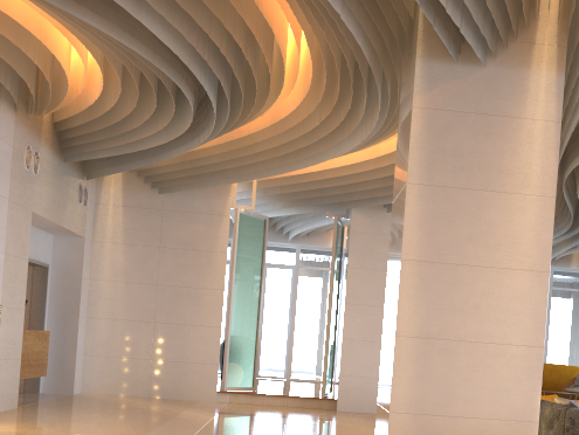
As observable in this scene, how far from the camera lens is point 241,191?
19.6 m

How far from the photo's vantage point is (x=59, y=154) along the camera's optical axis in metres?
15.7

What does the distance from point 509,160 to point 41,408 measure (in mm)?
8212

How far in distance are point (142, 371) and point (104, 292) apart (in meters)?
1.48

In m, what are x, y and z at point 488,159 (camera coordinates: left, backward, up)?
(-1.63, -8.53, 0.48)

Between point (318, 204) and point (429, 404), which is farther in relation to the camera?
point (318, 204)

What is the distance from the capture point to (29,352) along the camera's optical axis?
14.5 meters

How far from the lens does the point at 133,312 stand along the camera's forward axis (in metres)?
18.2

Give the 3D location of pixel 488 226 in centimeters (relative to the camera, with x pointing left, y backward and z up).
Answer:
(-163, -847, -6)

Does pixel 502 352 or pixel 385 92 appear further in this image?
pixel 385 92

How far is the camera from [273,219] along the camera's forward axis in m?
23.8

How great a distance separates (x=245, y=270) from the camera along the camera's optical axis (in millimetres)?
18709

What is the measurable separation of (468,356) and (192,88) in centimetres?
434

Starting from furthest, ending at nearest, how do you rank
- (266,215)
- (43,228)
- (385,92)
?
(266,215) > (43,228) > (385,92)

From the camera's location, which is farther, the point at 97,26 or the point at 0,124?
the point at 0,124

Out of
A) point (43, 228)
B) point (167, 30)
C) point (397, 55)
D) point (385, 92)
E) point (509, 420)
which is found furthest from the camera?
point (43, 228)

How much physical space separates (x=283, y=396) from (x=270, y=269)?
790 centimetres

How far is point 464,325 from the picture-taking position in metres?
8.37

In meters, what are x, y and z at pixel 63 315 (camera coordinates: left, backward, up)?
(3.70, -17.65, -1.64)

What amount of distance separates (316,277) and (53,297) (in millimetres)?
9198

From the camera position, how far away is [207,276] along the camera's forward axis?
18.3 metres

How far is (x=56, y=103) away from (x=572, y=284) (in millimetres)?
15623

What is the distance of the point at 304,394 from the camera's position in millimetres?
18803
